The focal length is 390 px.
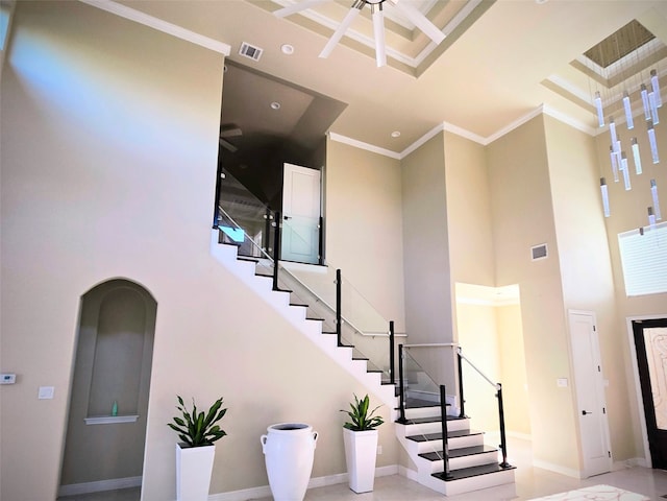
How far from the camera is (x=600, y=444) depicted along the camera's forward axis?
5.50 meters

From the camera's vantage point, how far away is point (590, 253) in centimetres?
628

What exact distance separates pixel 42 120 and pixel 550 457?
7.77m

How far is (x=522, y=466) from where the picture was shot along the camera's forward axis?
5703mm

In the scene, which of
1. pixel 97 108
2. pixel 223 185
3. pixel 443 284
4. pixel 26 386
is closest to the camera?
pixel 26 386

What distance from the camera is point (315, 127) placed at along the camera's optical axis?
737 cm

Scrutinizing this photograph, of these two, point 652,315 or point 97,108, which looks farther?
point 652,315

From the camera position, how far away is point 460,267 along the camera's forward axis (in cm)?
655

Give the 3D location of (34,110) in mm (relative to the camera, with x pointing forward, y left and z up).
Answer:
(4207, 3235, 1519)

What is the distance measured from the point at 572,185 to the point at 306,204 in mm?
4548

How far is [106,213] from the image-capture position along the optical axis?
14.1 feet

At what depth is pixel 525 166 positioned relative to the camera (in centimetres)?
662

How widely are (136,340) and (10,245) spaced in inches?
74.8

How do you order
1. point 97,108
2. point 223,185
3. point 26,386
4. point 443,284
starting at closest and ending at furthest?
1. point 26,386
2. point 97,108
3. point 223,185
4. point 443,284

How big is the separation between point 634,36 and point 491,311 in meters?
5.12

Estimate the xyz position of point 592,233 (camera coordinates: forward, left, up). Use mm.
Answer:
(6438, -4294, 285)

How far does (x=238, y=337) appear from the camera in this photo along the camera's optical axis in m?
4.61

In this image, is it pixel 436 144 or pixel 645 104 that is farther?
pixel 436 144

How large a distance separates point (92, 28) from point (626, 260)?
8.36 m

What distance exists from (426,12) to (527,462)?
6.69 m

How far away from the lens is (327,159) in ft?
24.0

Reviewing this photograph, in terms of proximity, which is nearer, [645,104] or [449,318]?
[645,104]

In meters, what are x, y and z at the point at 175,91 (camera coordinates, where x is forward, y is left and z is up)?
(4.97, 2.02, 2.04)
